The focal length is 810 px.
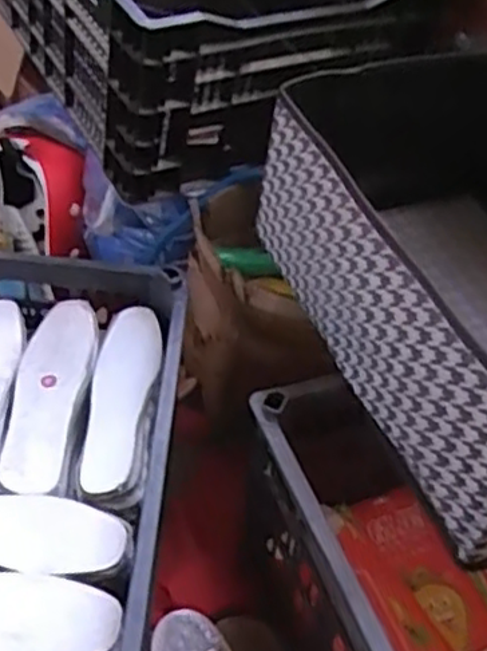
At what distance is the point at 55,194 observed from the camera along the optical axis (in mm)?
1136

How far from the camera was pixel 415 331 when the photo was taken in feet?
1.997

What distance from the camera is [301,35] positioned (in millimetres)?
863

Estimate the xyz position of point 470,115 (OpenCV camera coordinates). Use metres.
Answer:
(0.246, -0.228, 0.879)

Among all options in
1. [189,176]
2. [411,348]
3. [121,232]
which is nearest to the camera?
[411,348]

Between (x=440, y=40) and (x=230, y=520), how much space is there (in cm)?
62.4

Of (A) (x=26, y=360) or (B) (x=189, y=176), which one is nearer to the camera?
(A) (x=26, y=360)

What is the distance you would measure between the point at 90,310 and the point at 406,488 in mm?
390

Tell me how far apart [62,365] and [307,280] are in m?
0.262

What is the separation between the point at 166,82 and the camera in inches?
31.32

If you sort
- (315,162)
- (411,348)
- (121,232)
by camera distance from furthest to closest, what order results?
(121,232) > (315,162) > (411,348)

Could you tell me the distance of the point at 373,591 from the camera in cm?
79.5

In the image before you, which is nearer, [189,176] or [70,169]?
[189,176]

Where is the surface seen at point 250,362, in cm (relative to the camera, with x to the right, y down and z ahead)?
(0.8, 4.1, 91.4)

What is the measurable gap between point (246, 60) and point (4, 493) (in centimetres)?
49.3

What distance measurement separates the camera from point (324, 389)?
750 millimetres

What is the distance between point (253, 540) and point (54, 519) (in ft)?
0.886

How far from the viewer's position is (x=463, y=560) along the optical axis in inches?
25.40

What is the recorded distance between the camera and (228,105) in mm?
874

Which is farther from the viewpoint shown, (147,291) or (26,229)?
(26,229)

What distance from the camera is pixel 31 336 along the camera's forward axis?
2.864 feet

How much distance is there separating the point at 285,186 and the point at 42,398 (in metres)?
0.313

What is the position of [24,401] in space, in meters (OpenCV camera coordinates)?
(-0.214, 0.074, 0.788)
